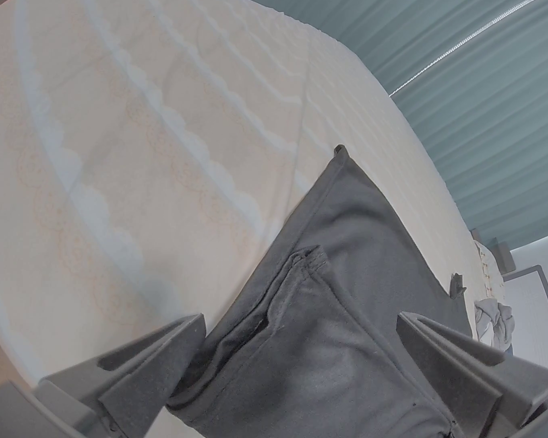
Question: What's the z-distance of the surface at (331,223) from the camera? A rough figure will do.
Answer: 19 centimeters

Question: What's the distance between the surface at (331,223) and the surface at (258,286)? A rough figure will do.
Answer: 10 centimeters

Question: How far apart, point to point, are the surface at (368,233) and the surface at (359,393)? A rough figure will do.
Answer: 16 centimeters

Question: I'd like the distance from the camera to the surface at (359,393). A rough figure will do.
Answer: 13 centimeters

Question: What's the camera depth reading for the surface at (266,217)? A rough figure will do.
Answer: 15 centimeters

